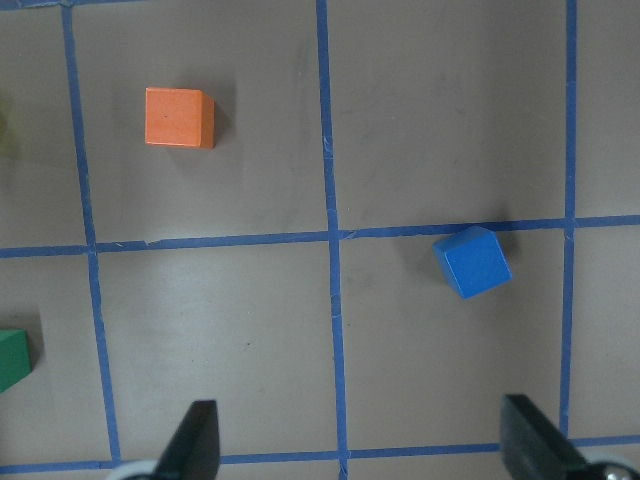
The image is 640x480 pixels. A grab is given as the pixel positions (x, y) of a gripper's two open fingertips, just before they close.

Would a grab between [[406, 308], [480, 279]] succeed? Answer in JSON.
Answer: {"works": false, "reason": "finger_hits_object"}

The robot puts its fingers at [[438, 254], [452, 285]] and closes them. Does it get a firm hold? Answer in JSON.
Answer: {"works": false, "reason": "too_narrow"}

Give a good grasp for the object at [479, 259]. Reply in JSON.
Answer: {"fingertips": [[434, 275], [502, 244]]}

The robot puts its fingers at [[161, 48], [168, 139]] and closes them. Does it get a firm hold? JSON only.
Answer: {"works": false, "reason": "finger_hits_object"}

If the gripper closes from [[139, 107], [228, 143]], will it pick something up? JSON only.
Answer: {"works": true}

